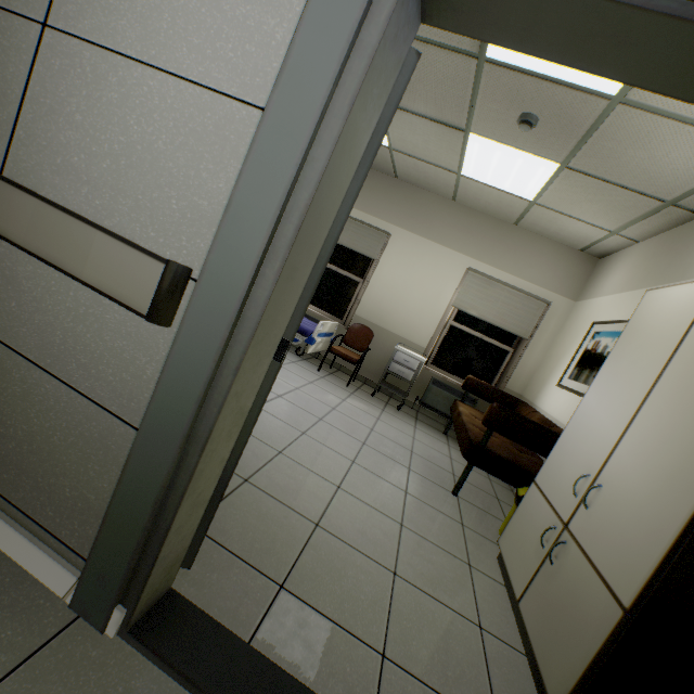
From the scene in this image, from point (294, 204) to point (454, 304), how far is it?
5.02 m

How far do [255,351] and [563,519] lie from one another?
1.99 metres

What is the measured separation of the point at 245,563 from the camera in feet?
5.11

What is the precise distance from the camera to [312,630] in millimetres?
1402

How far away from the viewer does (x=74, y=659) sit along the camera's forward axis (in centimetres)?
100

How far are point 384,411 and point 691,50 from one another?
443 cm

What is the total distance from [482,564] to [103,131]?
3.03 meters

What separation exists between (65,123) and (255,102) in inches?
25.1

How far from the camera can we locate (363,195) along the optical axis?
5855mm

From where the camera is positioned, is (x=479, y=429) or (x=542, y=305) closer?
(x=479, y=429)

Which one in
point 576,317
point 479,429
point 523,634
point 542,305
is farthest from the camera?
point 542,305

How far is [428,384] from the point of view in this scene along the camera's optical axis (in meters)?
5.62

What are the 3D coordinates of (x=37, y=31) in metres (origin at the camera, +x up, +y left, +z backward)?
(0.97, 0.96, -1.07)

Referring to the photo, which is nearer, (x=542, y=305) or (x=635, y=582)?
(x=635, y=582)

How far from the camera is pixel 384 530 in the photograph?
225 centimetres

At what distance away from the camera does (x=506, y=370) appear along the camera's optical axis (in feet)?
18.0

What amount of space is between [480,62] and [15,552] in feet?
12.8

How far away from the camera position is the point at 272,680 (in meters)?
1.15

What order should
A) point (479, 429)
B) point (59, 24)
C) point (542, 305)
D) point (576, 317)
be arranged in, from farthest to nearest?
1. point (542, 305)
2. point (576, 317)
3. point (479, 429)
4. point (59, 24)

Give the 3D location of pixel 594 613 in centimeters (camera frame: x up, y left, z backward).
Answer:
(-111, -103, -144)

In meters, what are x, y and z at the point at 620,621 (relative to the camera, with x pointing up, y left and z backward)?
(-1.04, -1.04, -1.32)

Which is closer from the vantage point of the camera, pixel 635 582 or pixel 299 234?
pixel 299 234

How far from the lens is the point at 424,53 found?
2.83 metres
